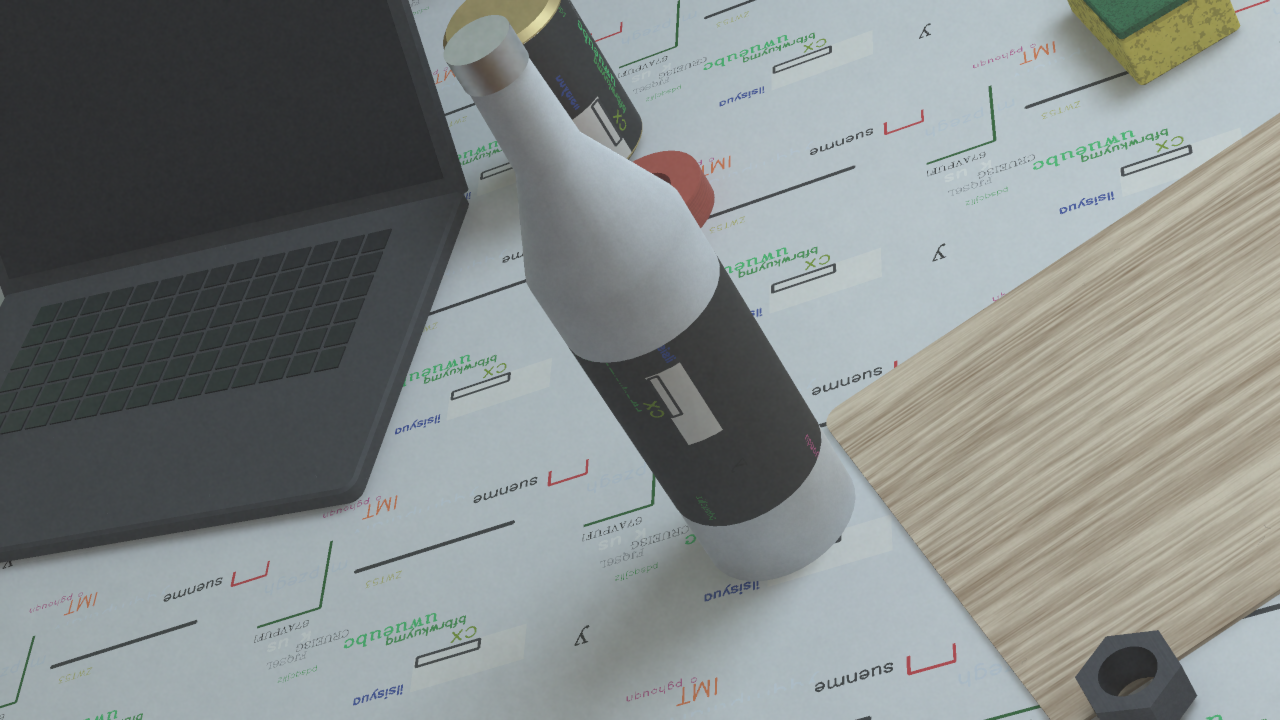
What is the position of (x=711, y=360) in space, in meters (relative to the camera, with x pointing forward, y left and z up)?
(1.153, -0.031, 0.000)

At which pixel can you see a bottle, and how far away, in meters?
[659, 327], 1.133 meters

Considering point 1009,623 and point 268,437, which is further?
point 268,437

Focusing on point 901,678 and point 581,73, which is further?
point 581,73

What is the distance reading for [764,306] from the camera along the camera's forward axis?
4.508 ft

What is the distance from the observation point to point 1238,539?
1.119 meters

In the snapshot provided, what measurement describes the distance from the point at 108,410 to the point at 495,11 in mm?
329

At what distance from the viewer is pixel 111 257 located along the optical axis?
1670 mm

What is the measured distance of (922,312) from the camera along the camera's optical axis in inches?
51.76

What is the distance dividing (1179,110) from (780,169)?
226 mm

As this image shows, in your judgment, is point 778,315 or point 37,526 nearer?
point 778,315

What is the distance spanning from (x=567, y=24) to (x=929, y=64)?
198 mm

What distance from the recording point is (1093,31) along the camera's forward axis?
1399 mm

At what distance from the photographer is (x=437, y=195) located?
61.54 inches

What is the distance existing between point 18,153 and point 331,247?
23.6 centimetres

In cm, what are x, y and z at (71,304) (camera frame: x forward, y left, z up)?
(166.5, 35.3, 3.4)

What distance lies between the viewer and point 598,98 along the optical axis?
1.492m

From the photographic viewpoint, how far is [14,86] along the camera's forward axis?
1657mm
